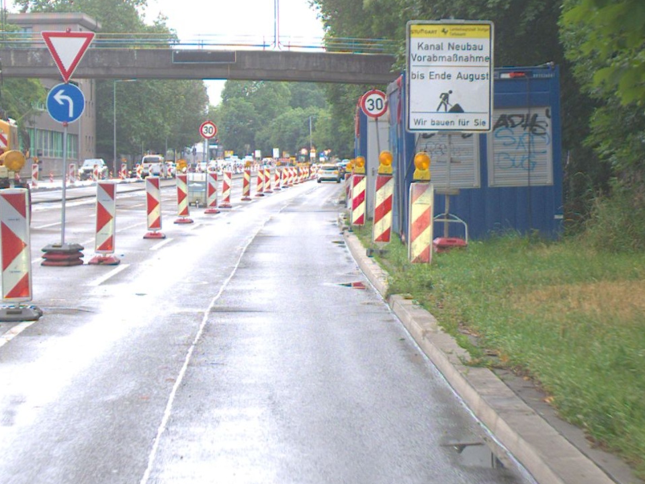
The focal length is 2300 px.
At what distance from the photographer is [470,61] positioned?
1314 inches

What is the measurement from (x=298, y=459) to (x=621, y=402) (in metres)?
1.74

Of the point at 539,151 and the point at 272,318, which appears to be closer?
the point at 272,318

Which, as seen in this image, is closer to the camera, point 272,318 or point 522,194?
point 272,318

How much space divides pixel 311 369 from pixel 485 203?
18.8m

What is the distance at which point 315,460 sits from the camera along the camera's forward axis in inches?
476

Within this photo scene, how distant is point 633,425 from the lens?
452 inches

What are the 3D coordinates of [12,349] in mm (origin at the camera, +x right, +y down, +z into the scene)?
(-2559, 883, 18957)

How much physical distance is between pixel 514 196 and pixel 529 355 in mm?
20011

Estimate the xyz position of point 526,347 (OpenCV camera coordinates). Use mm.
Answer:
(1459, 750, 16565)

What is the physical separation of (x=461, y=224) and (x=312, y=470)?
24277 millimetres

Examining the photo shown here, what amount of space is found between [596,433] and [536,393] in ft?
7.23

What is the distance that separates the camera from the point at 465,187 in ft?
118

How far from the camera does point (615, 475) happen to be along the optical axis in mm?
10819

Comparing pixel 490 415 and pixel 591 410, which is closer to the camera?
pixel 591 410

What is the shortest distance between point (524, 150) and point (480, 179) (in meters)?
0.82

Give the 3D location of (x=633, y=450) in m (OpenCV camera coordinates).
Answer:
(1.52, 1.01, 11.35)

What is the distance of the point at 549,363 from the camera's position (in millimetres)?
15302

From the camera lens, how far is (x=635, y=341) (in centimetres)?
1617

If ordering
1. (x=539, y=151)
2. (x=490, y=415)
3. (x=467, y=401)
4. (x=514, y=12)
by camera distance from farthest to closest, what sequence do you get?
1. (x=514, y=12)
2. (x=539, y=151)
3. (x=467, y=401)
4. (x=490, y=415)

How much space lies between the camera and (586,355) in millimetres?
15339

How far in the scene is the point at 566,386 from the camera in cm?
1391

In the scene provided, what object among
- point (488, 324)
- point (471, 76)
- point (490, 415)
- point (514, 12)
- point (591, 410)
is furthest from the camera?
point (514, 12)
